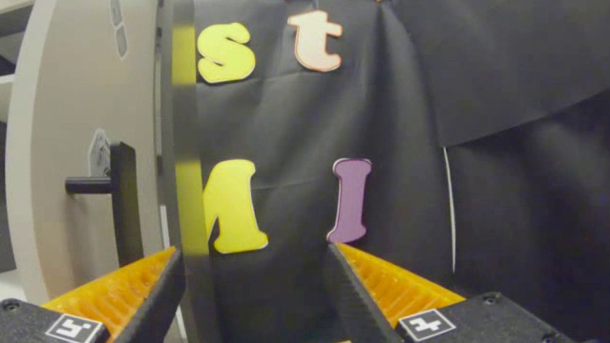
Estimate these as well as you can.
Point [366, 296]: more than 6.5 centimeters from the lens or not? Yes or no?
Yes.
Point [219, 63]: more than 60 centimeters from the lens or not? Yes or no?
Yes.
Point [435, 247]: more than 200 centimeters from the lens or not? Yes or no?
No.
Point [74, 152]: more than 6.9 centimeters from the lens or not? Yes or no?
Yes.
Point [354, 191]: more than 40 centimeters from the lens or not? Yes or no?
Yes.
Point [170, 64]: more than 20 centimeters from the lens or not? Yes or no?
Yes.
